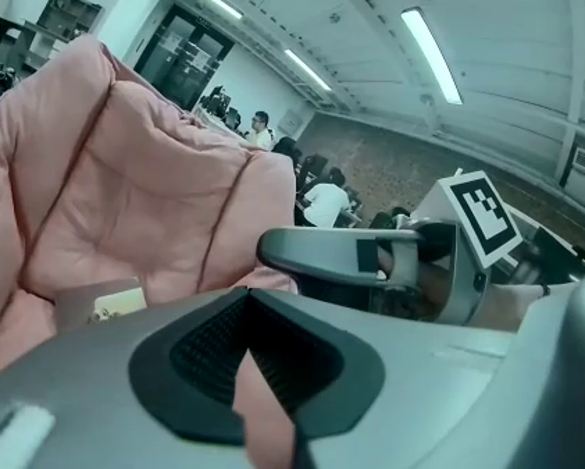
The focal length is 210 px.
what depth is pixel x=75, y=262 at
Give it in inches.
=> I'd estimate 10.5 in.
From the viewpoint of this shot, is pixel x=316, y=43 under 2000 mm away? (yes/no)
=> No.
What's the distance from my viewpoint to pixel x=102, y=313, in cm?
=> Looks like 26.7 cm.
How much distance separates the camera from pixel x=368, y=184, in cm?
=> Pixel x=368, y=184 sits about 437.5 cm away.
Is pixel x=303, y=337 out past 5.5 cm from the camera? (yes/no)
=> Yes.
